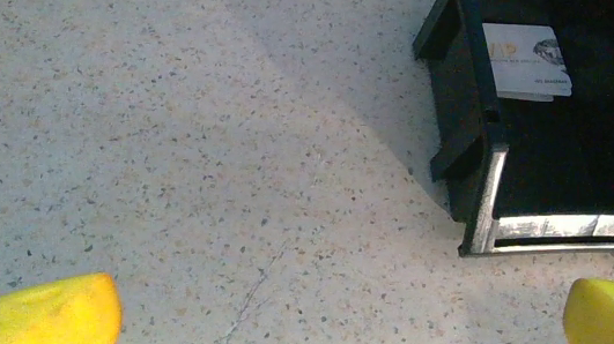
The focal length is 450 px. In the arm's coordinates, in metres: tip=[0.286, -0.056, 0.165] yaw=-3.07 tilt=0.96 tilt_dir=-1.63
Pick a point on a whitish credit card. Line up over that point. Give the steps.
Whitish credit card: pixel (527, 60)
Spot straight below the gripper: (286, 342)
Offset right in the picture ≈ 0.159 m
Offset up in the picture ≈ 0.184 m
Picture right, in the arm's axes = (cos(yaw), sin(yaw)) = (cos(-3.07), sin(-3.07)) = (-0.997, -0.072)
Picture up, in the arm's axes = (-sin(yaw), cos(yaw)) = (0.072, -0.997)
Move = offset right * picture right + offset up * picture up = 0.159 * (-0.997, -0.072) + 0.184 * (0.072, -0.997) = (-0.145, -0.195) m
New position = tip + move = (0.286, -0.056) + (-0.145, -0.195) = (0.141, -0.251) m
Distance to move = sqrt((-0.145)^2 + (-0.195)^2) = 0.243 m
Lined up already (within 0.02 m)? 0.243 >= 0.02, so no
